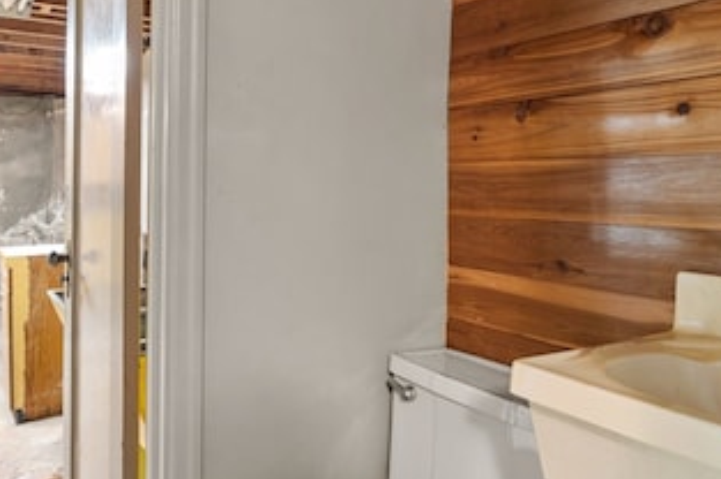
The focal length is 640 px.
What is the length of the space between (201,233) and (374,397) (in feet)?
2.04

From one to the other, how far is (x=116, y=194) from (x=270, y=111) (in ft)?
1.41

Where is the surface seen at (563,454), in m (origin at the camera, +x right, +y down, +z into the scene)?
(0.26, 0.28, 0.91)

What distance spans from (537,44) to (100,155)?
114cm

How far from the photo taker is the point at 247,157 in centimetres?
139

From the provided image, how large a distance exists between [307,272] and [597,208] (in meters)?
0.64

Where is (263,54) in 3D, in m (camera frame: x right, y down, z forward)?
(-0.22, -0.42, 1.39)

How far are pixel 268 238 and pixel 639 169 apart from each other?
0.78 m

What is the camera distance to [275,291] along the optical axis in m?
1.45

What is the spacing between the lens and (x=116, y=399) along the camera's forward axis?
149cm

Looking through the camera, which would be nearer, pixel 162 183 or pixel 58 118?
pixel 162 183

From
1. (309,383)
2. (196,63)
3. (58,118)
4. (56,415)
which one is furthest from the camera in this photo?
(58,118)

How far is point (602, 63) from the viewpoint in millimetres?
1333

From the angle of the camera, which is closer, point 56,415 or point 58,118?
point 56,415

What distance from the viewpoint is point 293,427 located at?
1520 millimetres

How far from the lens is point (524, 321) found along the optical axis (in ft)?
5.04

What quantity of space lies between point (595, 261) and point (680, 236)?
0.60 ft

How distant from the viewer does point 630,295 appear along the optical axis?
1.32 metres

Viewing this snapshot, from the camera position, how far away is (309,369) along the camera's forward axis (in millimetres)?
1526

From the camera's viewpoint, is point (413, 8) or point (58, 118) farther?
point (58, 118)

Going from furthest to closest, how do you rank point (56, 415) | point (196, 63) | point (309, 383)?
point (56, 415)
point (309, 383)
point (196, 63)

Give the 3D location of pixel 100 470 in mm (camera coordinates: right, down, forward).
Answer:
(-688, 598, 1688)

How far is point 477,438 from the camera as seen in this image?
141 centimetres
